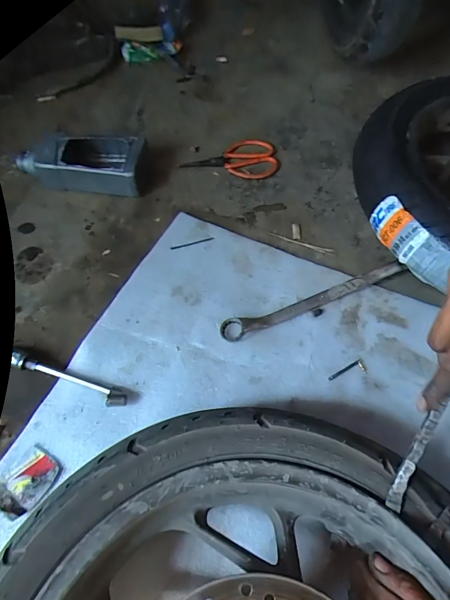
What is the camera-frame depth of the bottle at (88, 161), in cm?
65.0
